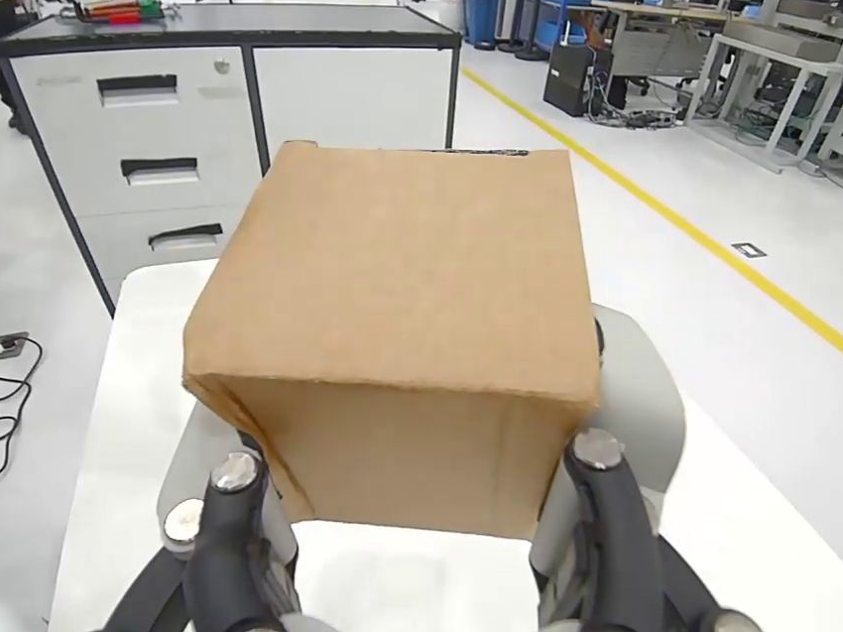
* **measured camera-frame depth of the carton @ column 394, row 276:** 9.9cm
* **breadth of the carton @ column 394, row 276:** 8.0cm
